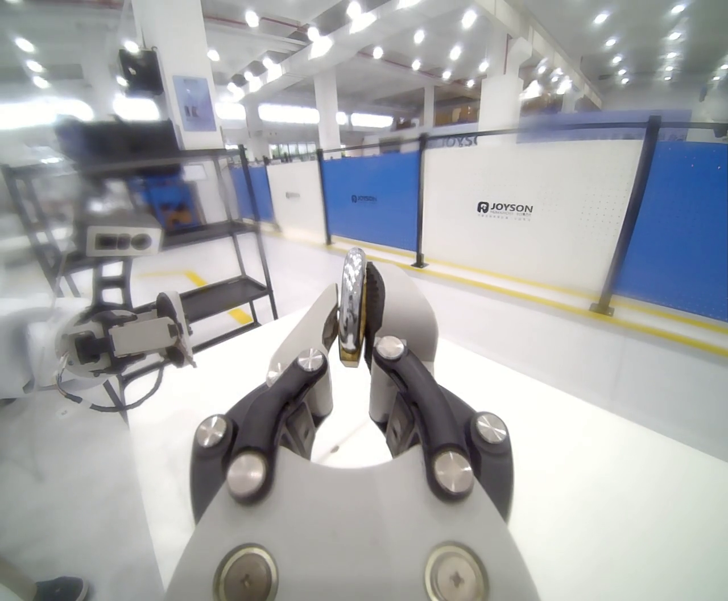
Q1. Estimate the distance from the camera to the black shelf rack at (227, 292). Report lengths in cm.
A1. It's about 145 cm away.

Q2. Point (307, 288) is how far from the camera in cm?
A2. That's 251 cm.

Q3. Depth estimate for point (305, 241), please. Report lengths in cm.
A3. Somewhere near 388 cm.

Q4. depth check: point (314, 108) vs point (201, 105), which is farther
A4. Point (314, 108) is further.

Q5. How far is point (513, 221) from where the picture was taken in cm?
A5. That's 203 cm.

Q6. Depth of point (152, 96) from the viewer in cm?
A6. The camera is 275 cm from point (152, 96).

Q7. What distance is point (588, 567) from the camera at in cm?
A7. 25 cm or so.

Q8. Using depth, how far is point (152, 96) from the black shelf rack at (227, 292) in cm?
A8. Straight line: 288 cm.

